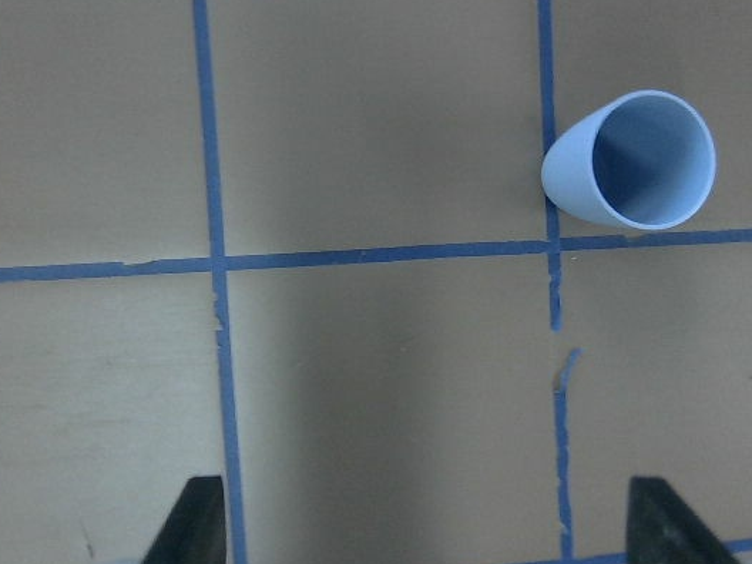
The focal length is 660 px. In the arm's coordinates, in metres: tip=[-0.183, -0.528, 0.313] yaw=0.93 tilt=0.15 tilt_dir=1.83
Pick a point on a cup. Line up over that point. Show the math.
Cup: at (637, 164)
Spot straight below the gripper: (349, 339)
Error right in the image ≈ 0.200 m
Error up in the image ≈ 0.120 m
Image right, in the arm's axes = (cos(yaw), sin(yaw)) = (cos(0.93), sin(0.93)) = (0.598, 0.802)
Image up, in the arm's axes = (-sin(yaw), cos(yaw)) = (-0.802, 0.598)
Move = error right · image right + error up · image up = 0.200 · (0.598, 0.802) + 0.120 · (-0.802, 0.598) = (0.023, 0.232) m
New position = tip + move = (-0.183, -0.528) + (0.023, 0.232) = (-0.160, -0.296) m
Length of the move = √(0.023² + 0.232²) = 0.233 m
Lined up before the move (within 0.02 m)? 0.233 ≥ 0.02, so no
